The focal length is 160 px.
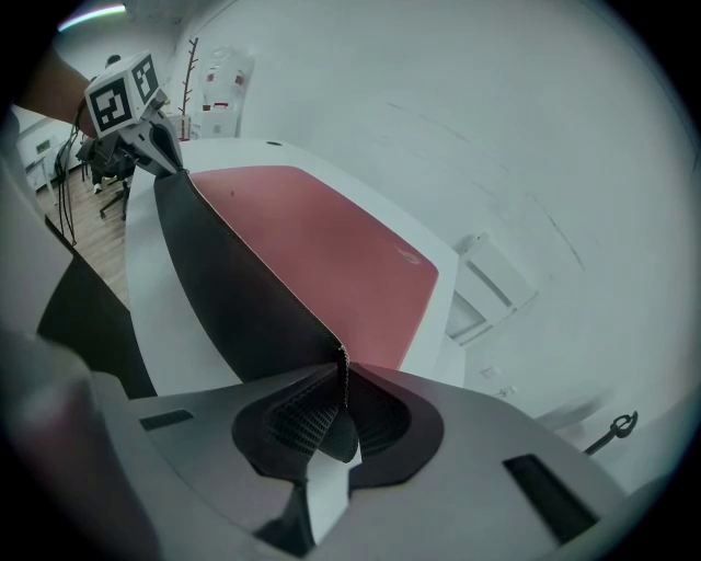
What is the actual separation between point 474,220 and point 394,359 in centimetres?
63.5

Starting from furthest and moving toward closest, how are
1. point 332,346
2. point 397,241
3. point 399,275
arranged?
point 397,241
point 399,275
point 332,346

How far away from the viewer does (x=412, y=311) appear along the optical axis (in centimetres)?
19.3

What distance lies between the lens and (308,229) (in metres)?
0.217

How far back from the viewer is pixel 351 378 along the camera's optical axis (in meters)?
0.097

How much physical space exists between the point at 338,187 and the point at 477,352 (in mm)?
999

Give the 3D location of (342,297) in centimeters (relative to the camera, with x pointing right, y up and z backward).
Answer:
(-0.7, -1.7, -16.5)

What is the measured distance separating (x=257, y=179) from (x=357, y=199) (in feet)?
0.743

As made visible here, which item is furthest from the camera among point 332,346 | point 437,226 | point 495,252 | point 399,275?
point 437,226

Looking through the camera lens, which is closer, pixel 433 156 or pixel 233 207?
pixel 233 207

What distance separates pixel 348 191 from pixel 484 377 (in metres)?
1.222

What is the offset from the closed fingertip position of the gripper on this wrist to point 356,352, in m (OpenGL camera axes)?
(0.013, -0.007, -0.026)

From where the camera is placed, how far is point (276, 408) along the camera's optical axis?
5.3cm

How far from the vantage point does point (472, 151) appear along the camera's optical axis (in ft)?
1.310

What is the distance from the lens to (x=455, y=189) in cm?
49.4

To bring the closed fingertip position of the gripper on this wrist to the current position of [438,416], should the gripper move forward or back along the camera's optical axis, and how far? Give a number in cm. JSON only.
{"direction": "back", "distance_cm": 6.1}

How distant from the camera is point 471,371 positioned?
786 millimetres

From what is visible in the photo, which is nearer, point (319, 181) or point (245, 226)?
point (245, 226)

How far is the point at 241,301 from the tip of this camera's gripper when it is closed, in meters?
0.093

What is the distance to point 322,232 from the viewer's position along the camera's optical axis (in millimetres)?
225

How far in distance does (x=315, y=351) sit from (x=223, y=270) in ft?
0.360

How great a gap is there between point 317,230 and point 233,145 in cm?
53.1

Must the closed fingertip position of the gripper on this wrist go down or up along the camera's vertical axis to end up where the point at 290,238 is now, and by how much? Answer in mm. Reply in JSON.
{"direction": "up", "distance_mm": 105}

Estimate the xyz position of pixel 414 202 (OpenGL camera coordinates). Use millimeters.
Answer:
(259, 311, -594)

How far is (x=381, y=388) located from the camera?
0.236 feet

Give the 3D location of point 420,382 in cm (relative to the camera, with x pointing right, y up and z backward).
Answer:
(3.7, -5.4, -7.5)

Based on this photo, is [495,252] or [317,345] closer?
[317,345]
